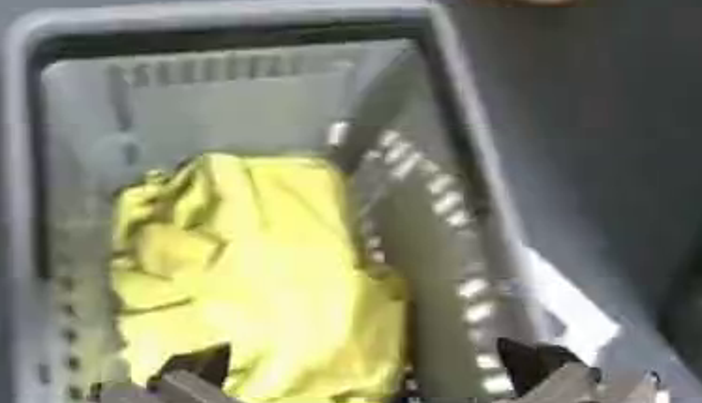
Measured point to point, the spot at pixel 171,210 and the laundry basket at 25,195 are 18.4 centimeters apart.
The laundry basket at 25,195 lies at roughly 33.5 centimeters from the camera.
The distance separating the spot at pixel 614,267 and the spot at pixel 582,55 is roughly 28.7 centimeters.
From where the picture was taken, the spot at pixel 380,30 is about 45.6 centimeters away.
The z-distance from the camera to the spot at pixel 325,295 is 50.4 centimeters.
